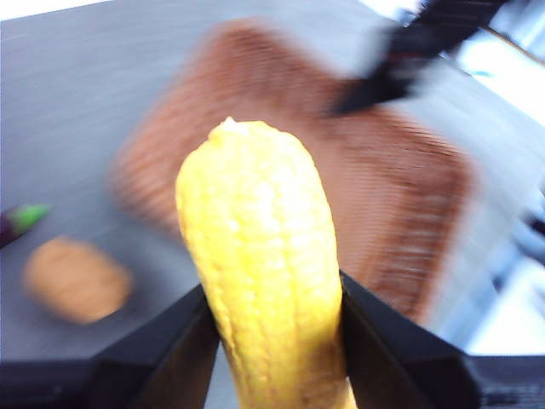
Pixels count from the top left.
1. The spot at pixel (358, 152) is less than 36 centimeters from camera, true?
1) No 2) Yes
1) No
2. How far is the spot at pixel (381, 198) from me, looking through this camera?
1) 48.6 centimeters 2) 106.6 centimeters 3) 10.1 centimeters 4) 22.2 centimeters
1) 48.6 centimeters
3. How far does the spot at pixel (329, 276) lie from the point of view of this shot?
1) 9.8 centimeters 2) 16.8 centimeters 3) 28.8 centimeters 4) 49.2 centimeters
1) 9.8 centimeters
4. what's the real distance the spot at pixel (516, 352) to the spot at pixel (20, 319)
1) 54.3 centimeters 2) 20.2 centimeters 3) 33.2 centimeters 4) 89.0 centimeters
1) 54.3 centimeters
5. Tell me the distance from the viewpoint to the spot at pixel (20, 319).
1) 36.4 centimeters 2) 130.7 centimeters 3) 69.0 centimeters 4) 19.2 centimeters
1) 36.4 centimeters
